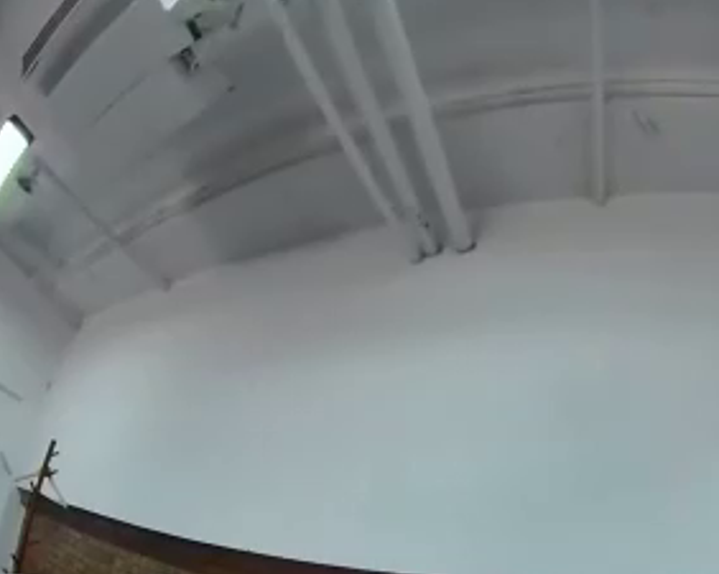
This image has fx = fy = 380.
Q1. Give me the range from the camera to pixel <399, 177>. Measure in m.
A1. 1.66m

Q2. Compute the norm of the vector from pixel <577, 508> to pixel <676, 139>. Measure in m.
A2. 1.64m

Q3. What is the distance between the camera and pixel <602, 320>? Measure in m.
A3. 1.19m

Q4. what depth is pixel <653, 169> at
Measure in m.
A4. 1.50m

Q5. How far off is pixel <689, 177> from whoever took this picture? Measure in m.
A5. 1.43m

